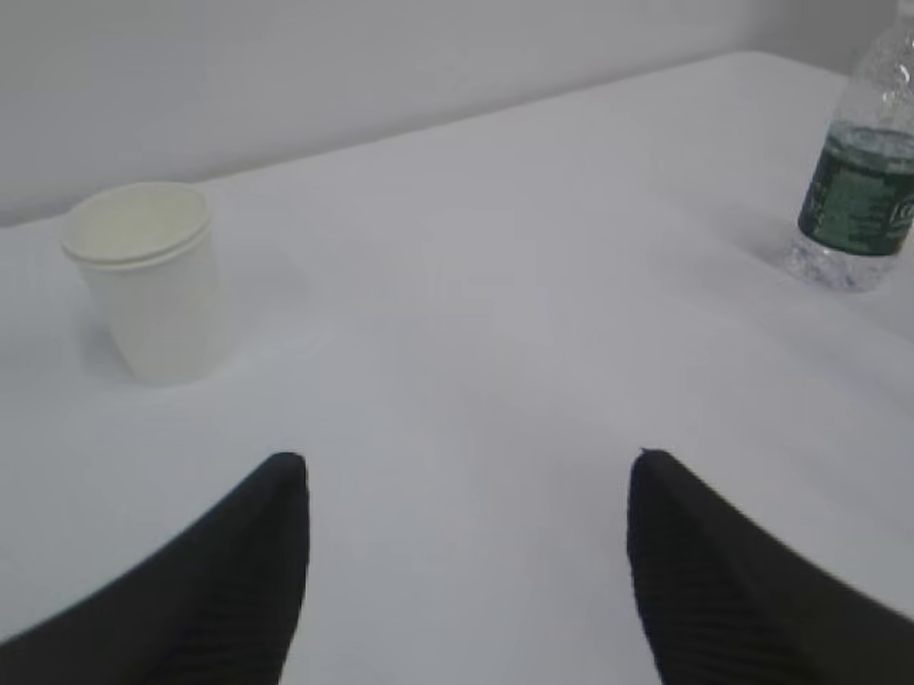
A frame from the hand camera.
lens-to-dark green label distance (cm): 39.9
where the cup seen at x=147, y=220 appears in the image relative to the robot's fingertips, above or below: above
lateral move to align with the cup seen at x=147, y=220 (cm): 16.6 left
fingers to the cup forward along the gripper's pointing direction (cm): 26.3
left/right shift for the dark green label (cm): 22.2 right
